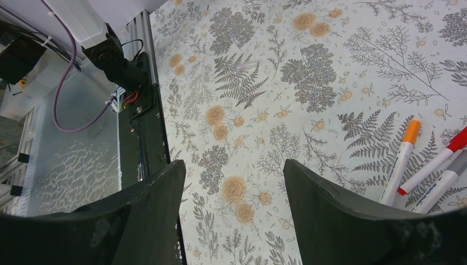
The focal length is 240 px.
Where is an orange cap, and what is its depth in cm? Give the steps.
Position in the image: (412, 130)
Endpoints: (408, 141), (416, 120)
Apparent span = √((416 - 408)² + (141 - 120)²) = 22 px
Real span ≈ 2.8 cm
Distance from the camera = focal length · real span / apparent span = 240 · 2.8 / 22 = 30.5 cm
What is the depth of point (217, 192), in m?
0.386
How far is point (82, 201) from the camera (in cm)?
53.0
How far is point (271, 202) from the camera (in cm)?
34.0
